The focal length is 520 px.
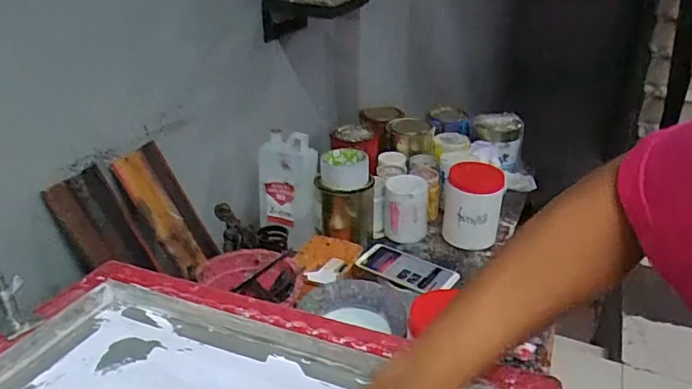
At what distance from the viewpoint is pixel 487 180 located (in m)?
0.942

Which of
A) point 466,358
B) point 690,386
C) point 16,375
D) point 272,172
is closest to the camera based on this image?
point 466,358

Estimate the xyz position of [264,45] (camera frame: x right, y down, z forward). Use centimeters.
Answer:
(-16.6, -30.1, 104.1)

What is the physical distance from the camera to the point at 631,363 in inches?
67.69

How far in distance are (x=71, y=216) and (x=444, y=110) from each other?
86.7 centimetres

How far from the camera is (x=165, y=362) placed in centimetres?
49.9

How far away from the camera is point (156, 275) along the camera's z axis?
573 millimetres

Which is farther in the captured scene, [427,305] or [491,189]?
[491,189]

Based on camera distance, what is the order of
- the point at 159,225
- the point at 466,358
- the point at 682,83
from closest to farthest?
the point at 466,358
the point at 159,225
the point at 682,83

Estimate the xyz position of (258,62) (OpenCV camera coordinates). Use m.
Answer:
(-0.183, -0.278, 1.081)

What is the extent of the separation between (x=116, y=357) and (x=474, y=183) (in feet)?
2.158

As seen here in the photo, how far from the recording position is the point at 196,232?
795 mm

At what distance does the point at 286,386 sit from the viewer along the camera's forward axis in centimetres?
46.3

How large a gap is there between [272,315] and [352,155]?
1.555ft

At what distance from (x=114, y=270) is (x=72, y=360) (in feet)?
0.363

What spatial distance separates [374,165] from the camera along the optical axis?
1.110 meters

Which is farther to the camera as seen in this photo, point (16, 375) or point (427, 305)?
point (427, 305)

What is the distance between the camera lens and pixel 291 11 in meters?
1.009

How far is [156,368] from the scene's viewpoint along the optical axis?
493mm

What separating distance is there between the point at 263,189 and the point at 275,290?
287 mm

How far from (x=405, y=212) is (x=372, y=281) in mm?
234

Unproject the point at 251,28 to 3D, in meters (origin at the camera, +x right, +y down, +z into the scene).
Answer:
(-0.184, -0.324, 1.006)

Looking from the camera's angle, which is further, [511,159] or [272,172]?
[511,159]
